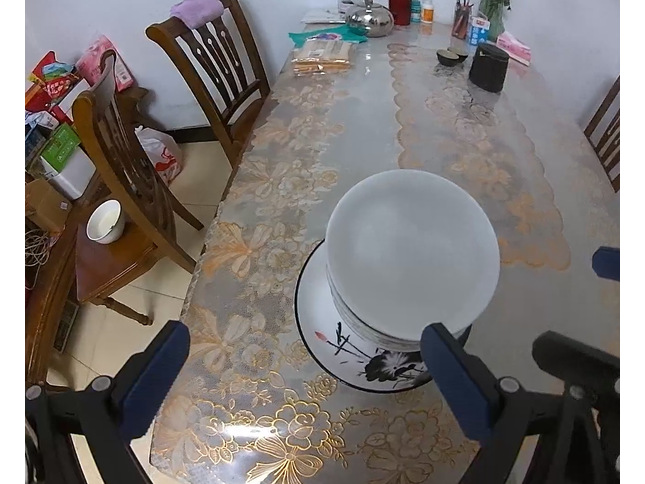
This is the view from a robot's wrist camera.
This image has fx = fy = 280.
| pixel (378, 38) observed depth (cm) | 67 |
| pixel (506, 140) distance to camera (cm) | 43 |
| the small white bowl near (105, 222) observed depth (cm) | 75 |
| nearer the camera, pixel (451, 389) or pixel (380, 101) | pixel (451, 389) |
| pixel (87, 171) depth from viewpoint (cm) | 107 |
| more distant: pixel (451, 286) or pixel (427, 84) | pixel (427, 84) |
